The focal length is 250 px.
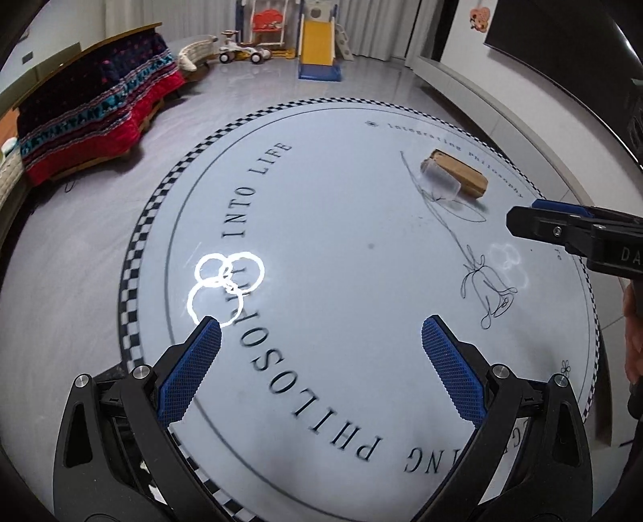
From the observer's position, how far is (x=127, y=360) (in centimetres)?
15.6

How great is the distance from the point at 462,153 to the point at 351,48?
3356 millimetres

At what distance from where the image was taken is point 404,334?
0.684ft

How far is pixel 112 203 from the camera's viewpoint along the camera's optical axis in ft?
2.513

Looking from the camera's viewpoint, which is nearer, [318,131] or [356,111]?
[318,131]

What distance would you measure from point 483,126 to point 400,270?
5.390 ft

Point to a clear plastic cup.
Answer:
[440, 182]

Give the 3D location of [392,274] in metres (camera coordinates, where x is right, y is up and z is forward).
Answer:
(0.069, -0.018, 0.243)

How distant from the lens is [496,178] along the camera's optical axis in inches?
15.55

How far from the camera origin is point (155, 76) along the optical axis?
0.967m

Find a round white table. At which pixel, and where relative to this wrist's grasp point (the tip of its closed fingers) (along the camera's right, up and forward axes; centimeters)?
[341,225], offset (2.1, 6.9, 13.9)

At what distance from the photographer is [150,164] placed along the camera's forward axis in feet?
3.004

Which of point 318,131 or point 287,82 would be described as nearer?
point 318,131

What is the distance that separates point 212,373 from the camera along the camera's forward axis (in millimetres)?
169

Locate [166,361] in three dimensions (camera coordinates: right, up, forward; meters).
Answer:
(-0.057, -0.038, 0.071)

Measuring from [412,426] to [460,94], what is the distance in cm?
201.7

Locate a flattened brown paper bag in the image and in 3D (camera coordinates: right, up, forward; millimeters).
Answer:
(462, 173), at (204, 121, 310)

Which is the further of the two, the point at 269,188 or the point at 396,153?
the point at 396,153

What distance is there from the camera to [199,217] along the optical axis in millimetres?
251

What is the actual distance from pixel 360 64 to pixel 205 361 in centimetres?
326.9
